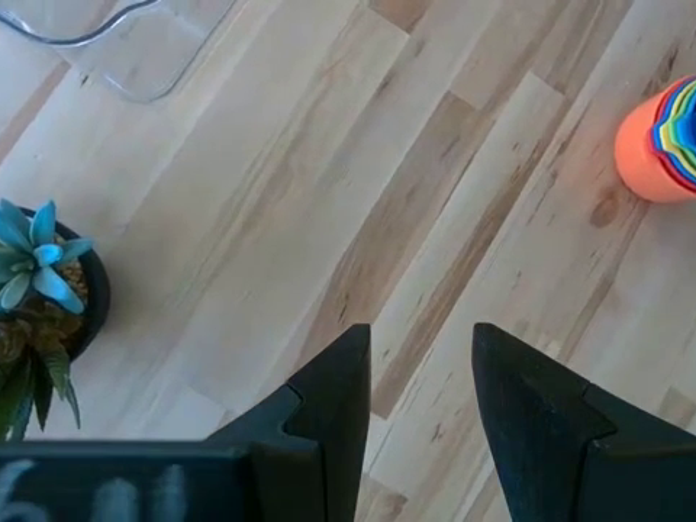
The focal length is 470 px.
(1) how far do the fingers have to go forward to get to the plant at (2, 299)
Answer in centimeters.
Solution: 9.6 centimeters.
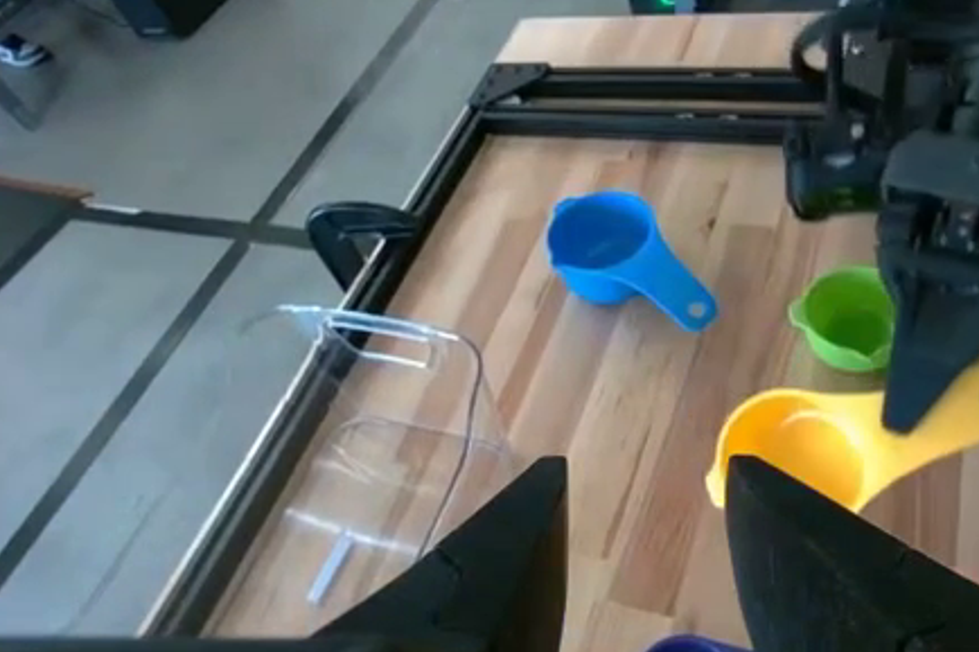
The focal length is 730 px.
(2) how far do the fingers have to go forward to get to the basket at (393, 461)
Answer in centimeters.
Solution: 33.8 centimeters.
